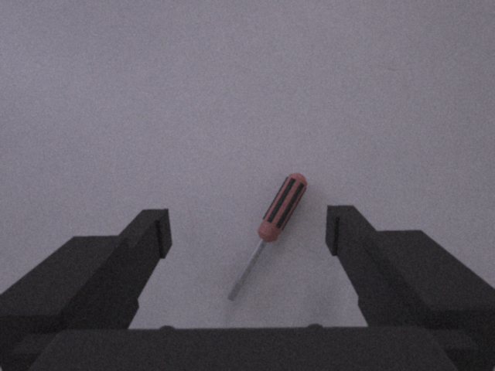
Q1. how far do my fingers have to go to hit point column 444, row 170, each way
(Unit: mm) Answer in JSON. Positive means right and down and forward.
A1. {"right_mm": 115, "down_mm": -24, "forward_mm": 25}

Q2. Give the along-axis distance from the fingertip plane to the screwdriver at column 273, row 222. (Unit: mm) Answer in JSON.
A2. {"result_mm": 8}

Q3. How do I reposition the tool tip sideways and up or down so it's aimed at point column 432, row 41, in mm? Answer in JSON. Count right and down as positive.
A3. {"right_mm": 118, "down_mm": -100}

Q4. Is the screwdriver at column 273, row 222 on the gripper's right or left side? Answer in JSON.
A4. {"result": "right"}

Q5. the 3d offset from hand to point column 261, row 95 in hand frame
(Unit: mm) Answer in JSON. Use signs: + is right and down and forward.
A5. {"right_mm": 8, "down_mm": -67, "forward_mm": 61}

